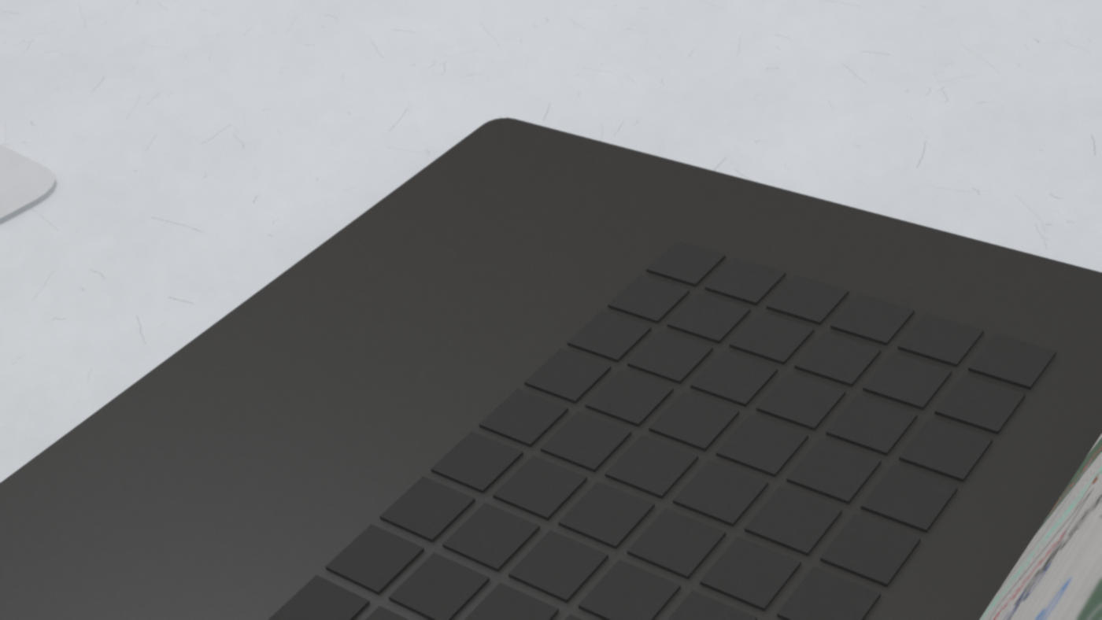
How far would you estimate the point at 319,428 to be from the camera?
41.4 centimetres

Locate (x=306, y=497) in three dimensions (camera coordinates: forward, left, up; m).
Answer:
(0.393, 0.059, -0.045)

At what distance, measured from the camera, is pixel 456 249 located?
0.474 meters

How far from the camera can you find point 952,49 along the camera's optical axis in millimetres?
565

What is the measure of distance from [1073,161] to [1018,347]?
0.374 ft

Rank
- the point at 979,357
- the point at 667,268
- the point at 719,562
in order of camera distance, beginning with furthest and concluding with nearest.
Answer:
the point at 667,268
the point at 979,357
the point at 719,562

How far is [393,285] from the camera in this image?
0.463 meters

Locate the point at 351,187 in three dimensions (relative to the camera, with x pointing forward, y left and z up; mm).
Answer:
(533, 65, 40)

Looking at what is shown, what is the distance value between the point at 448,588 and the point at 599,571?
0.110 ft

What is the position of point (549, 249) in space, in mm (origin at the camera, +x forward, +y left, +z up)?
(469, 1, 17)

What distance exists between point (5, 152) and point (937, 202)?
1.050 ft

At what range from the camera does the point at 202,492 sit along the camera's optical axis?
398 mm

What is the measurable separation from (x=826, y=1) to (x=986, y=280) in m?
0.202

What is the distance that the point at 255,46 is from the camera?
24.74 inches

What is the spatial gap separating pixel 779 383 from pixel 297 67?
27.5cm

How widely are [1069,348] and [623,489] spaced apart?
0.119m

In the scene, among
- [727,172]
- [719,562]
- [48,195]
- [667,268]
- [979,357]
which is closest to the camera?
[719,562]

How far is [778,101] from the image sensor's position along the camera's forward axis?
0.549 m

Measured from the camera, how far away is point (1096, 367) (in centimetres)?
40.0

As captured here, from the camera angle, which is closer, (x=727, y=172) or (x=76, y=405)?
(x=76, y=405)

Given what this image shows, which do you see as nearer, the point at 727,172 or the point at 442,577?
the point at 442,577

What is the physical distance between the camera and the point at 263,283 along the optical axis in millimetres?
493

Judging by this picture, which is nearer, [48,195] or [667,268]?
[667,268]
